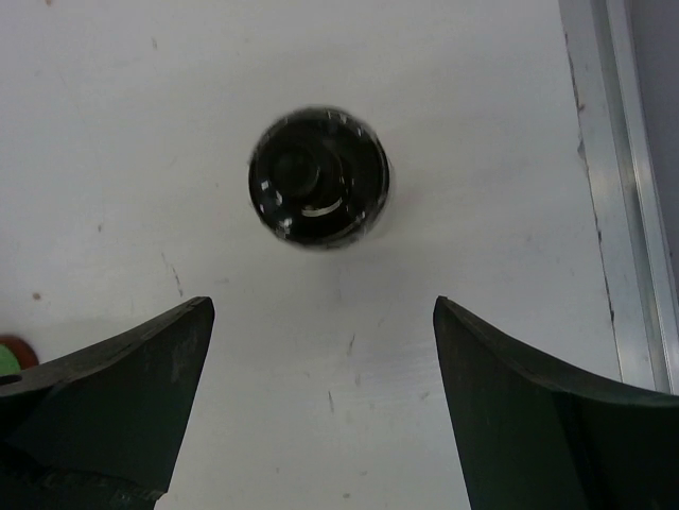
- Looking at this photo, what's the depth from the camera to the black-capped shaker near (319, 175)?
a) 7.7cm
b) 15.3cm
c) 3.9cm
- b)
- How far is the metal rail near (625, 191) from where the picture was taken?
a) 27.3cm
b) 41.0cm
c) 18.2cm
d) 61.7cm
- a)
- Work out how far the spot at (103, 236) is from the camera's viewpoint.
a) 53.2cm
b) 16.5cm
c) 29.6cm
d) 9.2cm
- c)
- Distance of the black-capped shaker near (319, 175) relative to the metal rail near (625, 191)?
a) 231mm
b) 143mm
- a)
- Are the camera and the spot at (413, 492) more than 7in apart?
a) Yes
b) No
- a)
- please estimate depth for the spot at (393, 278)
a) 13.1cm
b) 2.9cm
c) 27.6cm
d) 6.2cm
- c)
